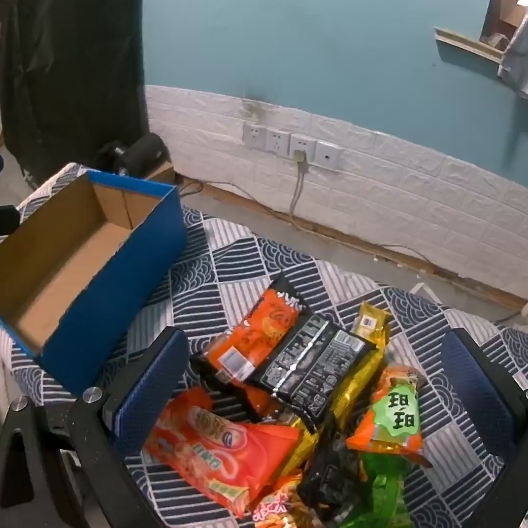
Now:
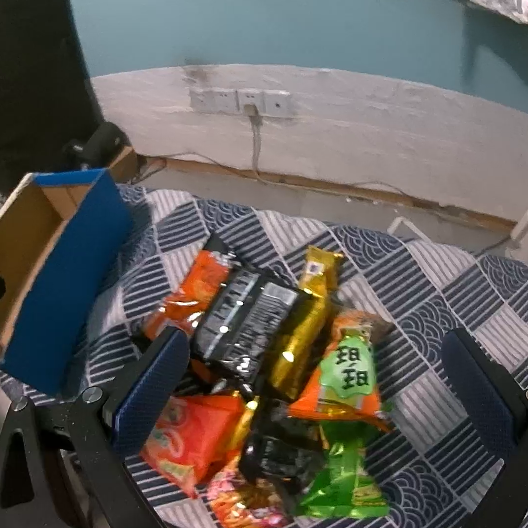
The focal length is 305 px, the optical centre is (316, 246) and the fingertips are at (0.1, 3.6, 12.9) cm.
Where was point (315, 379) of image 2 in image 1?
[369, 419]
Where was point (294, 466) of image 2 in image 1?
[342, 494]
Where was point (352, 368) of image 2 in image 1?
[401, 411]
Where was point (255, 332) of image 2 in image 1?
[326, 372]
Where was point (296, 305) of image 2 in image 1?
[361, 353]
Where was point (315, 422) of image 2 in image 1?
[359, 457]
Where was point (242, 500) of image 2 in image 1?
[293, 522]
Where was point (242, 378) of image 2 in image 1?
[309, 411]
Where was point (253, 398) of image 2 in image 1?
[317, 430]
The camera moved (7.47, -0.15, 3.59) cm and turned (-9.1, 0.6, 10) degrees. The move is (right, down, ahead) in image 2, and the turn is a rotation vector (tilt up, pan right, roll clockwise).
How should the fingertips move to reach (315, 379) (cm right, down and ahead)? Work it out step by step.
In image 1: (369, 419)
Lens distortion: too large to triangulate
Depth by eye: about 24.8 cm
Right of the camera: about 0.0 cm
Down from the camera: about 11.7 cm
From the fingertips = (right, down, depth) - fingertips = (0.0, 11.7, 24.8) - (0.1, 3.6, 12.9) = (-0.1, 8.1, 11.9) cm
Would the fingertips close on that exact spot? no
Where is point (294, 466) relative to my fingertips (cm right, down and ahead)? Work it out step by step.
In image 1: (342, 494)
Lens distortion: too large to triangulate
Depth by eye: about 20.4 cm
Right of the camera: about -1.8 cm
Down from the camera: about 18.3 cm
From the fingertips = (right, down, depth) - fingertips = (-1.8, 18.3, 20.4) - (0.1, 3.6, 12.9) = (-1.9, 14.7, 7.5) cm
Would the fingertips close on that exact spot? no
